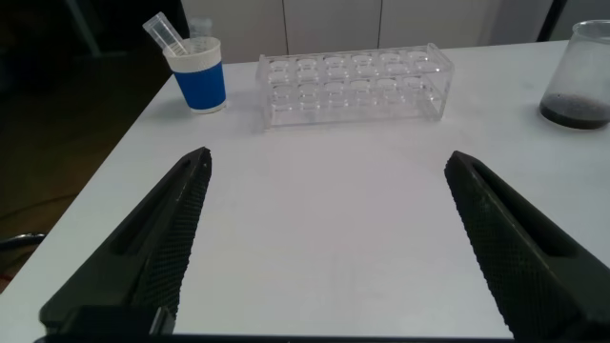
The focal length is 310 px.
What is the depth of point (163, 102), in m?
0.500
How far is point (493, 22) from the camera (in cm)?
102.8
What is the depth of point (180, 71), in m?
0.414
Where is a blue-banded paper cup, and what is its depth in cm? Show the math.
Location: (195, 67)
Endpoints: (193, 54), (210, 113)
Span in pixels = √((210 − 193)² + (113 − 54)²) = 61 px
Physical span ≈ 8.8 cm
Distance = focal length × physical span / span in pixels = 310 × 8.8 / 61 = 44.7 cm
